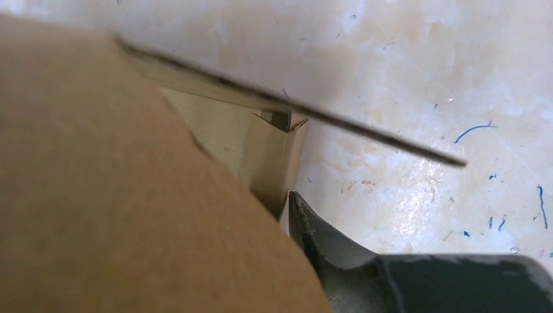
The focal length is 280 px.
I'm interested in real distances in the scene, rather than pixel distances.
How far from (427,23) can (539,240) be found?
5.21 inches

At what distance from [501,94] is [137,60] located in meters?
0.22

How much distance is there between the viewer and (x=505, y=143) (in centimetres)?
14.8

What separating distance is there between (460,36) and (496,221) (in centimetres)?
10.3

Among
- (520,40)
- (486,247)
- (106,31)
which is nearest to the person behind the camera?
(520,40)

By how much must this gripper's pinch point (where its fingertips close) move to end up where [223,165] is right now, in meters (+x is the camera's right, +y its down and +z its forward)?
(-0.030, -0.016, 0.031)

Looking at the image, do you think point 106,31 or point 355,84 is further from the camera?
point 106,31

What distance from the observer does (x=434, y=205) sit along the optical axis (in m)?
0.16

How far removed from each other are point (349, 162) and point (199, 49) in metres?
0.12

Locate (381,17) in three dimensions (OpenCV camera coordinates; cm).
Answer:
(5.6, -7.6, 15.0)

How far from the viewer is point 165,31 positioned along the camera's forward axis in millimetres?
181

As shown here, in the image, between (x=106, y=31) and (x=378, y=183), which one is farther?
(x=106, y=31)

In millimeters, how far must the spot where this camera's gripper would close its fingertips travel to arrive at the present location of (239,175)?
42

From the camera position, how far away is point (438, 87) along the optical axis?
0.493 feet

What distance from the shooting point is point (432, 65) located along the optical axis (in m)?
0.15

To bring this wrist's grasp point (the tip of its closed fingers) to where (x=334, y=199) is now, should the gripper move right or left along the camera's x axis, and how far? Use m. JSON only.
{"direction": "right", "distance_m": 0.040}

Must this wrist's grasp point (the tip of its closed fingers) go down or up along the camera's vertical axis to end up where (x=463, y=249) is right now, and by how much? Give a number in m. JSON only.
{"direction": "down", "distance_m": 0.033}

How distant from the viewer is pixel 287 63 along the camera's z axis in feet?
0.55

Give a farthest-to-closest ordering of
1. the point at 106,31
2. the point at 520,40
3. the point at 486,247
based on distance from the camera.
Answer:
the point at 106,31 > the point at 486,247 > the point at 520,40

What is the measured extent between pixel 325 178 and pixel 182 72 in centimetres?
11.5

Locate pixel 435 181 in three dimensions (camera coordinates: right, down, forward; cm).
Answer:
(9.1, 1.3, 15.9)

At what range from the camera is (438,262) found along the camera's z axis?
34mm

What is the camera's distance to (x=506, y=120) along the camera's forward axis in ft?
0.48

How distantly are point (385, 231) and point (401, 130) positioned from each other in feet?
0.20

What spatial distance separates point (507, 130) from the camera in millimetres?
146

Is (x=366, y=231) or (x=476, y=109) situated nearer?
(x=476, y=109)

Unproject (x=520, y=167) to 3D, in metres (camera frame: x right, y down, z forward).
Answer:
(0.130, 0.005, 0.148)
